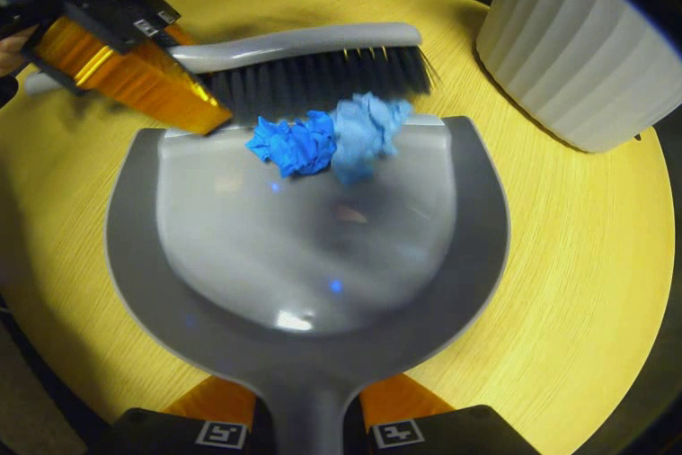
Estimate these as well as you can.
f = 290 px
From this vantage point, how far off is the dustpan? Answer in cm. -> ~16.7 cm
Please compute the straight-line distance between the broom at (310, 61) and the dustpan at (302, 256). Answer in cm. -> ~13.6 cm
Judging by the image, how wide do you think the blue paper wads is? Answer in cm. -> ~5.4 cm
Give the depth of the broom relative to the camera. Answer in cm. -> ~15.0 cm
